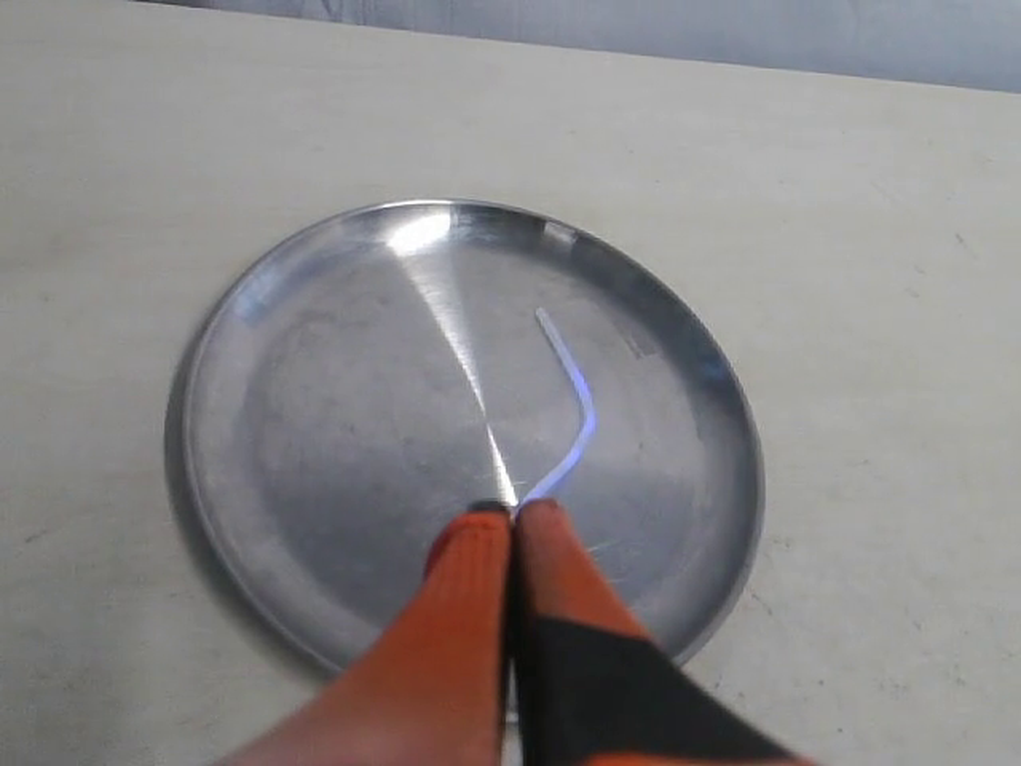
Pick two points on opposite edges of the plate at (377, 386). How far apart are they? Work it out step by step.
Actual size ≈ 26.8 cm
Edge pixels: (167, 441), (751, 425)
Size in pixels = √((751 − 167)² + (441 − 425)²) = 584 px
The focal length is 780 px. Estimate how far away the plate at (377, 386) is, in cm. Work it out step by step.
Distance from the camera = focal length × actual size / size in pixels = 780 × 26.8 / 584 = 35.8 cm
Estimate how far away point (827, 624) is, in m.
0.34
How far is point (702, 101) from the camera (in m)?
0.59
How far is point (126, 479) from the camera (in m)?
0.31
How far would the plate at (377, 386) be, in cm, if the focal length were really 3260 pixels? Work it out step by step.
Distance from the camera = focal length × actual size / size in pixels = 3260 × 26.8 / 584 = 149.6 cm
